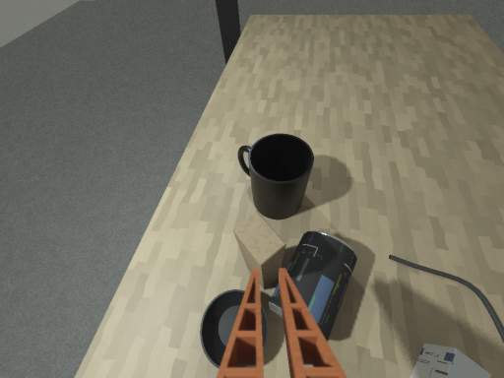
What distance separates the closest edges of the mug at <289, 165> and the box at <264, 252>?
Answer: 64 mm
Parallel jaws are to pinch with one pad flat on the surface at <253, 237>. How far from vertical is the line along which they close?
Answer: 0°
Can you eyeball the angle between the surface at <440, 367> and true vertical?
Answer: 0°
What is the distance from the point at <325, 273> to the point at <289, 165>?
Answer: 182 mm
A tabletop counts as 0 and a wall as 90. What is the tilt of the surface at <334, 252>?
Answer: 7°
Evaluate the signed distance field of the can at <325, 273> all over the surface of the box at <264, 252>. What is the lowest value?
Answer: 5 mm
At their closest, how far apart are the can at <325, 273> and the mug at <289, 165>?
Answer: 45 mm
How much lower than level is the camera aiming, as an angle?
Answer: 57°
